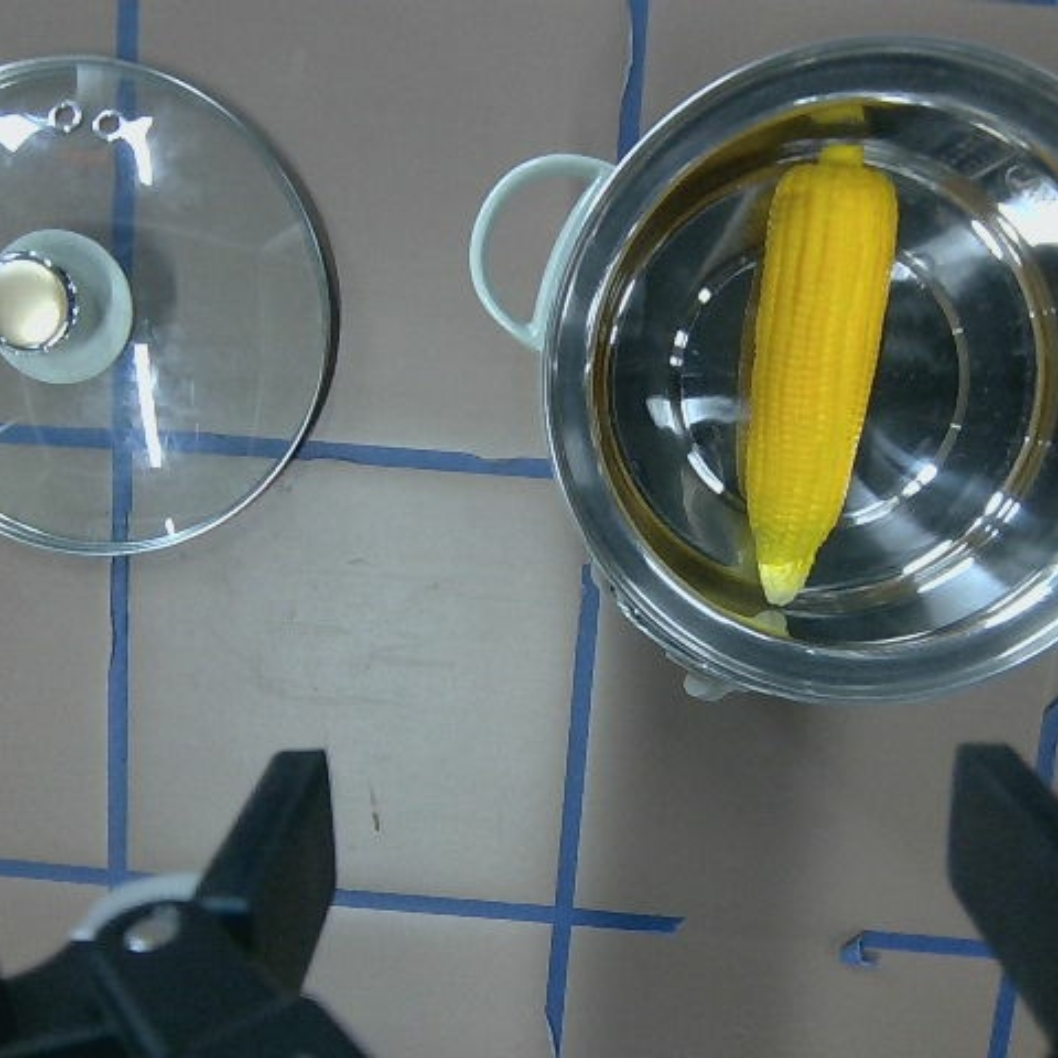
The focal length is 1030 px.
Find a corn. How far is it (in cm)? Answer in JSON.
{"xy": [821, 351], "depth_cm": 40.7}
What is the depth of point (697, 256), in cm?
45.2
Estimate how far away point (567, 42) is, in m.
0.482
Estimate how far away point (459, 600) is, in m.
0.523
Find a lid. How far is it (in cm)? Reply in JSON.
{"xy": [89, 305], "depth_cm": 46.0}
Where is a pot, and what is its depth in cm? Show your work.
Position in the image: (578, 417)
Endpoints: (845, 43), (911, 697)
Apparent size = √((911 - 845)² + (697 - 43)²) = 657 px
Real size ≈ 23.1 cm
Depth = focal length · real size / apparent size = 1030 · 23.1 / 657 = 36.2 cm
